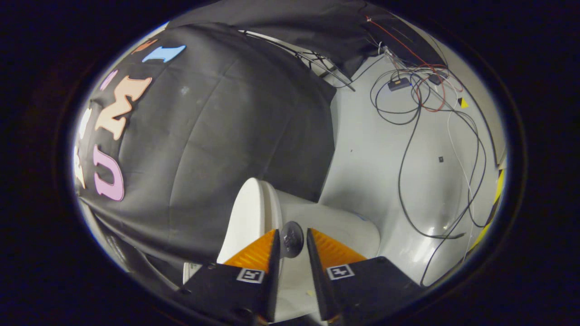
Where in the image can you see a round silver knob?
(291, 239)

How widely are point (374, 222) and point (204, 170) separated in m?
0.550

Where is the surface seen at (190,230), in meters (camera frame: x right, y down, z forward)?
(-0.448, 0.318, 0.451)

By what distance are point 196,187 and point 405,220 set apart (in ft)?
2.082

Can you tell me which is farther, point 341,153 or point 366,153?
point 341,153

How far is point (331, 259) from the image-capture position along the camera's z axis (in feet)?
0.255

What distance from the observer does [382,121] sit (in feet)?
1.160

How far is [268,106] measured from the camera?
18.77 inches

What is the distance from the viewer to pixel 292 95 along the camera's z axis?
50.5cm

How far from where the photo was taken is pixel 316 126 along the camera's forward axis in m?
0.545

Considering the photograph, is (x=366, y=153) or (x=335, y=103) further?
(x=335, y=103)

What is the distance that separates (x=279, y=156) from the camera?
20.40 inches

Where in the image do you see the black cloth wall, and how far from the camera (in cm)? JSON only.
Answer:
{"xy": [217, 136], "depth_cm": 44.0}

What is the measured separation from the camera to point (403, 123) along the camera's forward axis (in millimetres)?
282

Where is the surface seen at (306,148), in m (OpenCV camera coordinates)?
(0.044, -0.077, 0.535)

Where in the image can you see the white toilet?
[337,228]

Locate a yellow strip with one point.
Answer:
(497, 195)

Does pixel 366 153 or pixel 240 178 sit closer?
pixel 366 153

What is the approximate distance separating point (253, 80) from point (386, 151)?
1.698 feet

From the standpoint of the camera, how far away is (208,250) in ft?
1.571

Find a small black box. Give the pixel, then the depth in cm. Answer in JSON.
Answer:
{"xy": [398, 84], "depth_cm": 28.3}

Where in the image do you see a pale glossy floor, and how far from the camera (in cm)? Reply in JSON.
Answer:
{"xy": [385, 172], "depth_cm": 30.9}

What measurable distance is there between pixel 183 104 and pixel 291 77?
1.465 feet
